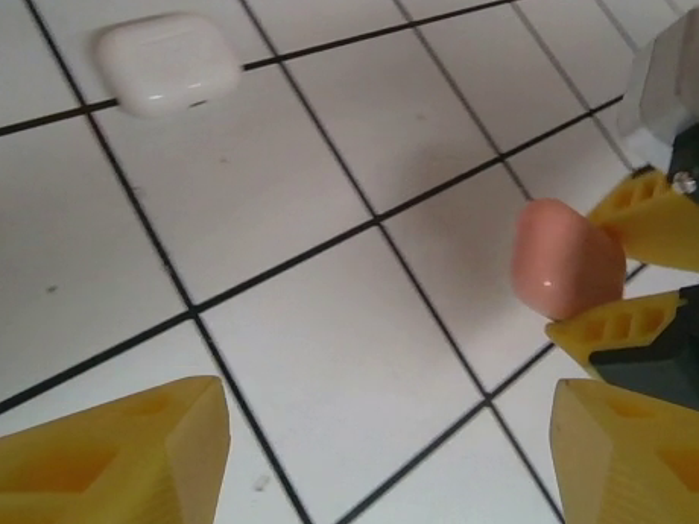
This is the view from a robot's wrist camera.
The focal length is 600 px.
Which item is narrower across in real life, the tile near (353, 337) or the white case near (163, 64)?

The white case

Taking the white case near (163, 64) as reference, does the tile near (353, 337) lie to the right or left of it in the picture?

Right

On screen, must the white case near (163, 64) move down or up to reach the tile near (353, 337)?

Down

